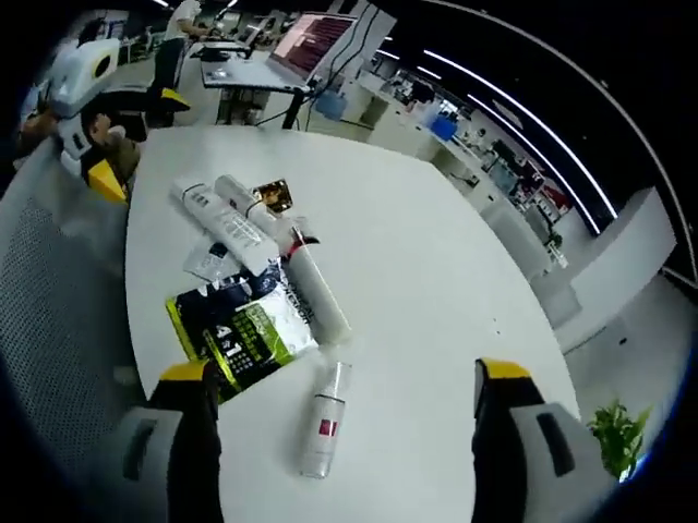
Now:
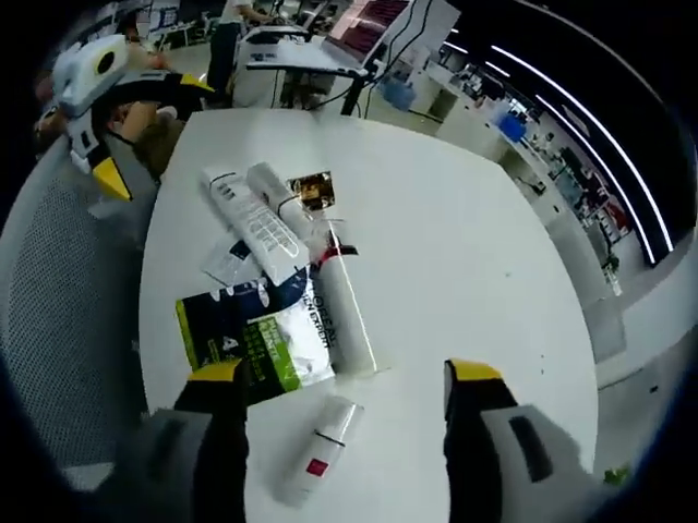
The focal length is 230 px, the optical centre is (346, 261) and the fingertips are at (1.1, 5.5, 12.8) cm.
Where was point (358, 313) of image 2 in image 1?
[329, 292]
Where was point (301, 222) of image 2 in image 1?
[268, 222]
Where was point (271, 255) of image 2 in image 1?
[247, 251]
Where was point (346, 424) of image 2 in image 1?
[341, 382]
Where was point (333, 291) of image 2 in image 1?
[304, 277]
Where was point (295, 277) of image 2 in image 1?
[269, 268]
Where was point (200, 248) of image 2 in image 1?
[180, 251]
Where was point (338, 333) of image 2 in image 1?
[315, 311]
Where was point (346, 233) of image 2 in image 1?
[307, 227]
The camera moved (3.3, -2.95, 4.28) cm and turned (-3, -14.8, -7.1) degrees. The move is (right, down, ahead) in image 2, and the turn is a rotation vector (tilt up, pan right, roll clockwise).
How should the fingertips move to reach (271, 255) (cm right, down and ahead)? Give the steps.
Match in image 1: (247, 251)
Lens distortion: too large to triangulate
Estimated depth ≈ 22.6 cm
Right of the camera ≈ -7.7 cm
Down from the camera ≈ -0.6 cm
Offset = (right, down, depth) - fingertips = (-7.7, -0.6, 22.6) - (1.1, 5.5, 12.8) = (-8.8, -6.1, 9.8) cm
Between the fingers? no
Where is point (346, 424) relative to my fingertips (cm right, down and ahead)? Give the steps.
Match in image 1: (341, 382)
Lens distortion: too large to triangulate
Estimated depth ≈ 15.6 cm
Right of the camera ≈ 0.0 cm
Down from the camera ≈ 13.6 cm
Offset = (right, down, depth) - fingertips = (0.0, 13.6, 15.6) - (1.1, 5.5, 12.8) = (-1.1, 8.1, 2.8) cm
Between the fingers? no
